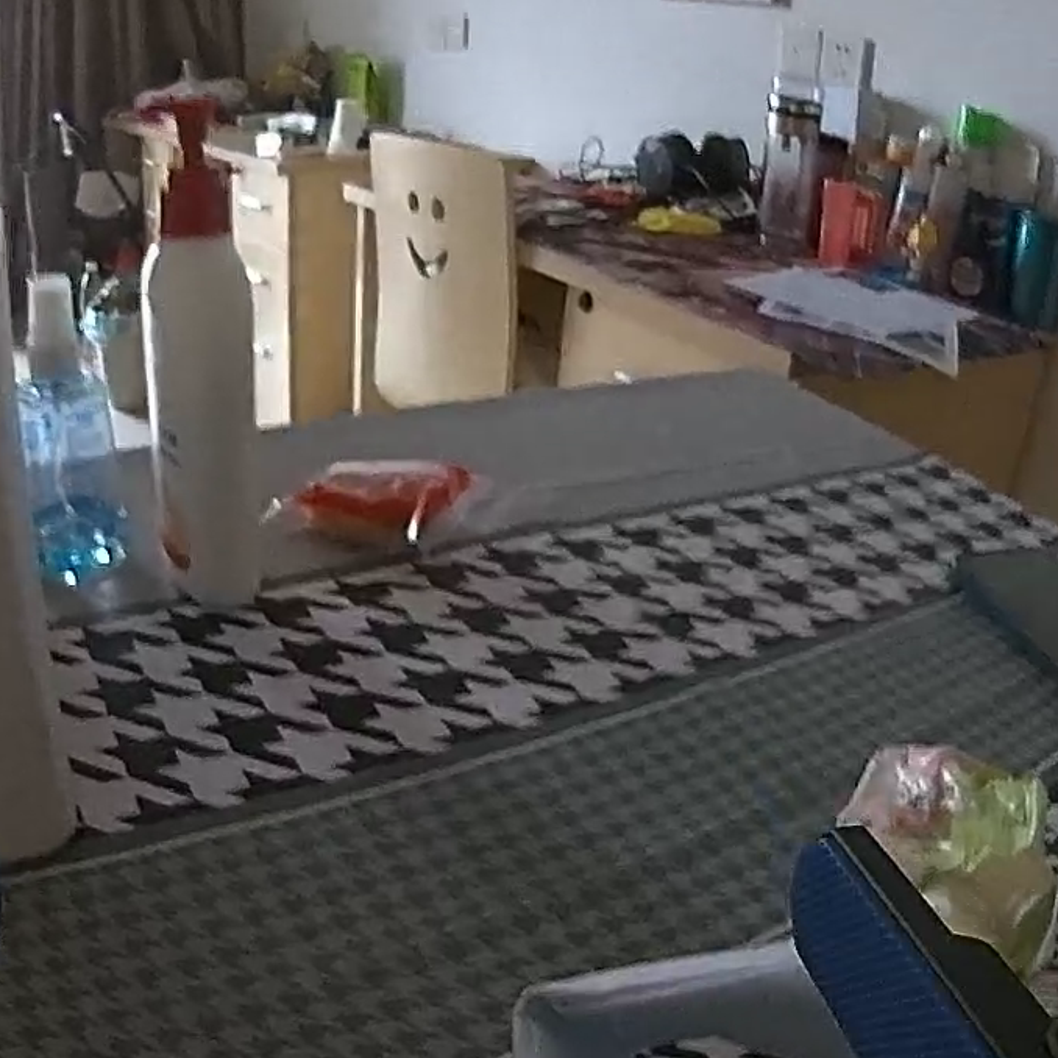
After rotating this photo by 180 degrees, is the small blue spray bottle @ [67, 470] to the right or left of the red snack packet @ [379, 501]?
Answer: Right.
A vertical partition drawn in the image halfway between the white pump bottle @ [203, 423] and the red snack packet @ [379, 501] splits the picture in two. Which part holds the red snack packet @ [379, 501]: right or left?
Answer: Right.
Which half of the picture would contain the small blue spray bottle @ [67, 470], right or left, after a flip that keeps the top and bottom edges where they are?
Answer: Right.
